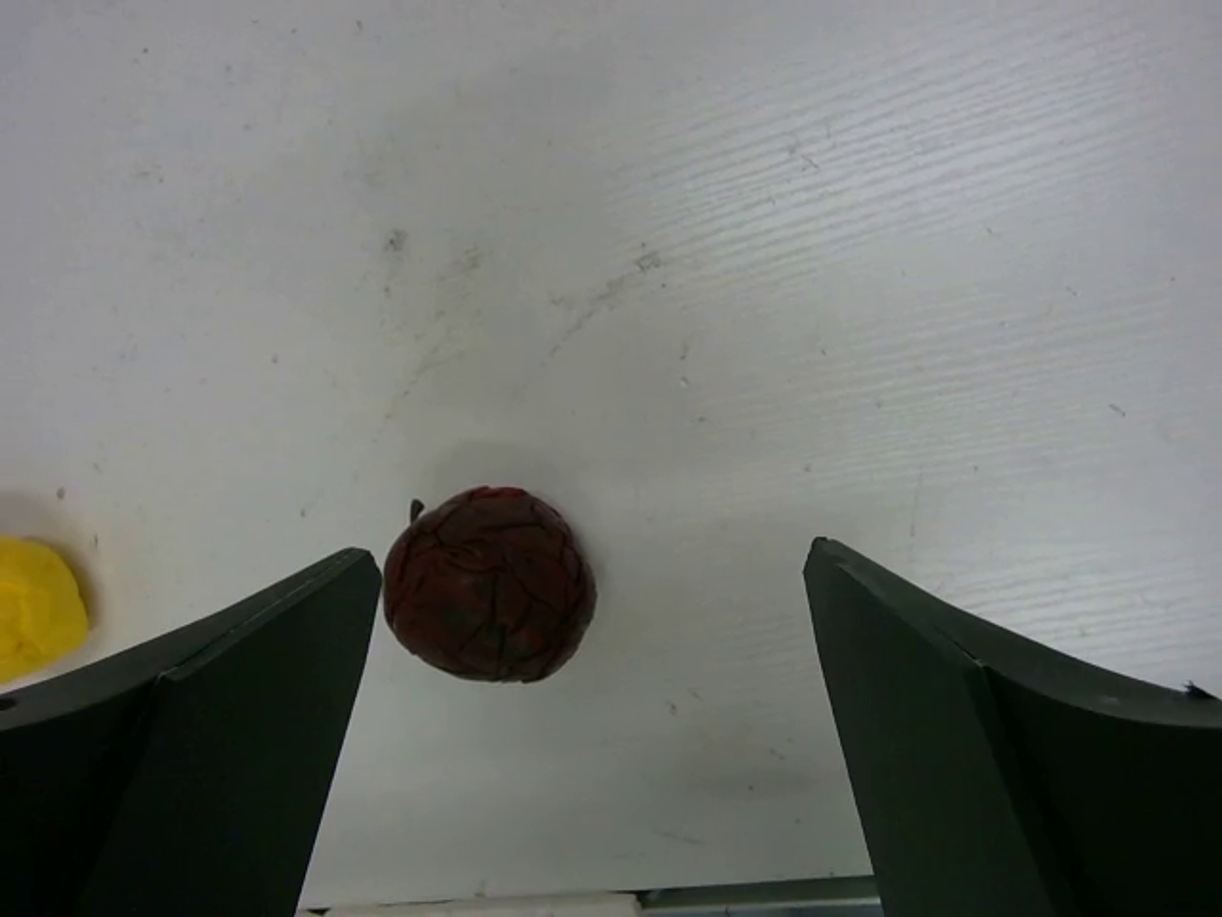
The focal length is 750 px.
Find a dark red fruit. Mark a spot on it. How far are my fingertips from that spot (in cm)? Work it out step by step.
Where the fingertips would meet: at (589, 563), depth ≈ 14.9 cm
Dark red fruit: at (491, 583), depth ≈ 23.2 cm
Forward = object depth − fingertip depth = 23.2 − 14.9 = 8.3 cm
Right of the fingertips ≈ -3.3 cm
Down from the fingertips ≈ 1.7 cm
Total distance = √(forward² + right² + down²) = √(8.3² + (-3.3)² + 1.7²) = 9.1 cm
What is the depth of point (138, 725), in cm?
7.7
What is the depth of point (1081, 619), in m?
0.249
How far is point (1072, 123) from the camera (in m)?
0.230
